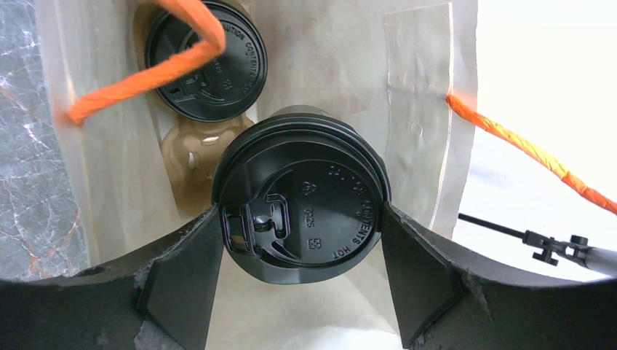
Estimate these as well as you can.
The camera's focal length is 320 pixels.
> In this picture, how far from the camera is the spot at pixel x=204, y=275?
11.5 centimeters.
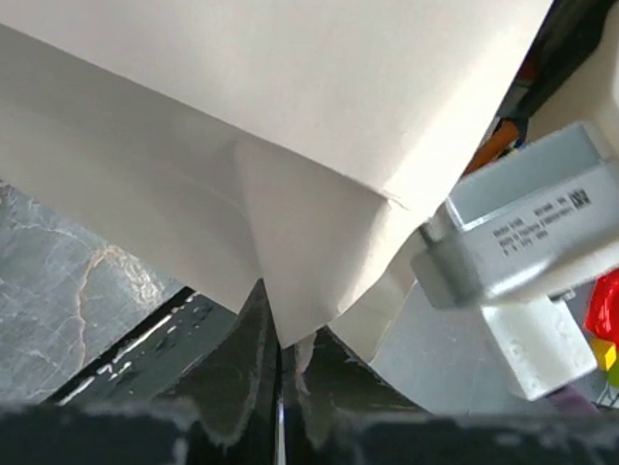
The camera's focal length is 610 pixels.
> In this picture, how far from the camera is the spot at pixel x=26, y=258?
31.0 centimeters.
